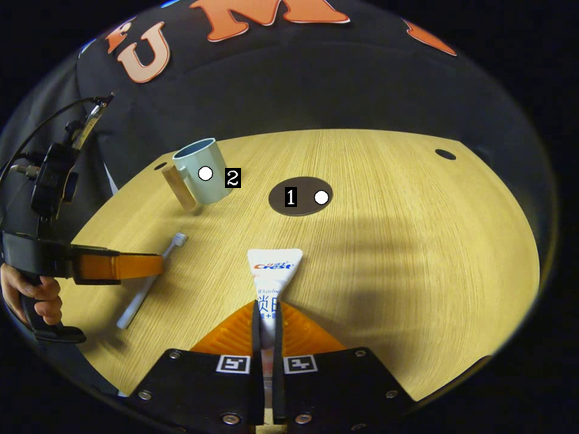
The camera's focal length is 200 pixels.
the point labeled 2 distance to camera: 0.255m
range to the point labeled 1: 0.251m
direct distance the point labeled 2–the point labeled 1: 0.166m
